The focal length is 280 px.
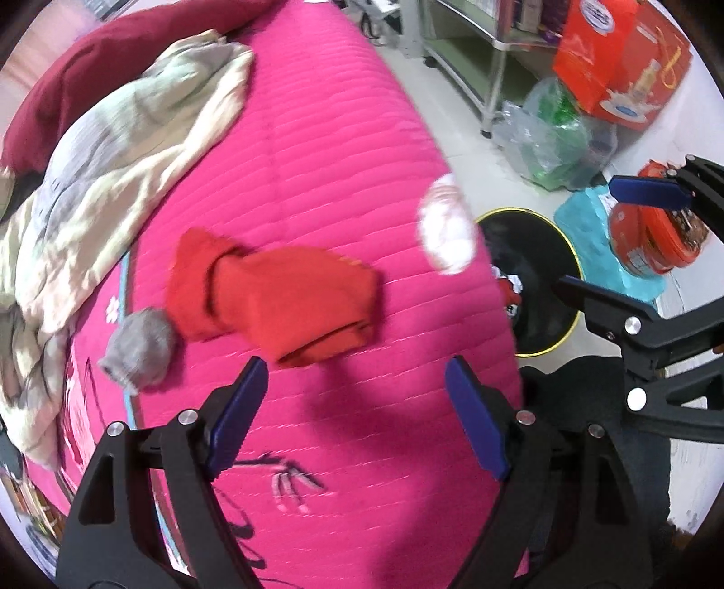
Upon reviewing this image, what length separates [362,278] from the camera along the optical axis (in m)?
0.151

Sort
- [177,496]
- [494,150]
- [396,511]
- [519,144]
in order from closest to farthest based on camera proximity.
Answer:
[177,496] → [396,511] → [519,144] → [494,150]

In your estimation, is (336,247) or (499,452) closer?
(499,452)

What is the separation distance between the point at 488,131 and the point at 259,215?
77.6cm

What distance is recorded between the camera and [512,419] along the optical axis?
68mm

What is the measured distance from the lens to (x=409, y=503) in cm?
13.5

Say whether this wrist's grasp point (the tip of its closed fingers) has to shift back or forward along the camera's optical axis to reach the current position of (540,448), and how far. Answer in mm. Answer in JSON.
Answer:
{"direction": "back", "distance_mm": 77}

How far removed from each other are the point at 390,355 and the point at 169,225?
0.759 feet

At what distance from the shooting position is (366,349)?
0.163m

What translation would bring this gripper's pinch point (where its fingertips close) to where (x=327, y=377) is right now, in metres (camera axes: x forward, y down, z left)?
(0.031, 0.019, 0.016)

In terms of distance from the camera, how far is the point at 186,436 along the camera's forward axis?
0.060 m

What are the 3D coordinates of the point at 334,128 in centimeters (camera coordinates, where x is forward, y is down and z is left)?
(20.4, -13.3, 1.6)

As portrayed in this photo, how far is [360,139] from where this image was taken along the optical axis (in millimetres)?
198

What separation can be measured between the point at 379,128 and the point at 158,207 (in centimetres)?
23.4

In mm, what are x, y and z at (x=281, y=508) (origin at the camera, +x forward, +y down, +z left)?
(142, 151, 50)

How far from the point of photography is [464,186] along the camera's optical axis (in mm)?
678

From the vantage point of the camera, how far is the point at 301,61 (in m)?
0.242

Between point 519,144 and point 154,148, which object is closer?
point 154,148

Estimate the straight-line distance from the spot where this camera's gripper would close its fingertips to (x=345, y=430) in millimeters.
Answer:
55

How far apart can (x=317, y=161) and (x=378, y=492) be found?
0.774ft

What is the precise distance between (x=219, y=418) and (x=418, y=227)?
155mm

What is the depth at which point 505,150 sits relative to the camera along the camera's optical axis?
2.128 feet

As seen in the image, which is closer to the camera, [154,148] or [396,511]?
[396,511]

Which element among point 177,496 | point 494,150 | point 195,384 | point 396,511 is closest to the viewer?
point 177,496

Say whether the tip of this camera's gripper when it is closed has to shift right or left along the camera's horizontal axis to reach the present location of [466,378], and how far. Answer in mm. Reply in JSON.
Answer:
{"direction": "right", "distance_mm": 42}

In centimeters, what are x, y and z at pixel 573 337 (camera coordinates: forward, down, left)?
(54.5, 12.5, -56.2)

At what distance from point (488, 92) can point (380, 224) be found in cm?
66.6
